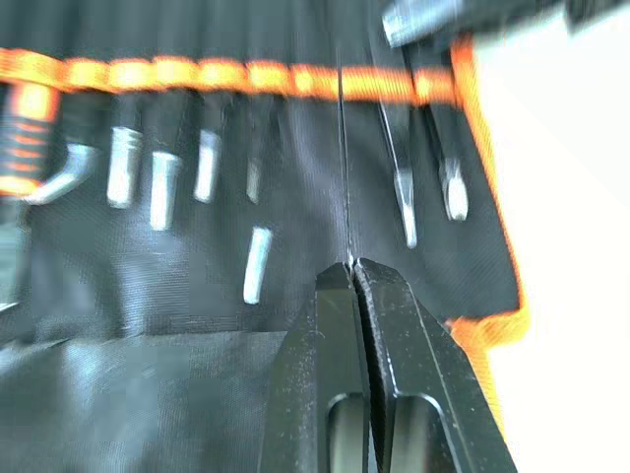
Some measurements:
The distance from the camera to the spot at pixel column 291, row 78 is 13.4 cm.
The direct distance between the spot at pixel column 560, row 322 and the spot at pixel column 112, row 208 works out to 15.2 cm.
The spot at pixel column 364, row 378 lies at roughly 5.7 cm from the camera.
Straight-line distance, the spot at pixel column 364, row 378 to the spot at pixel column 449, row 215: 8.9 cm.
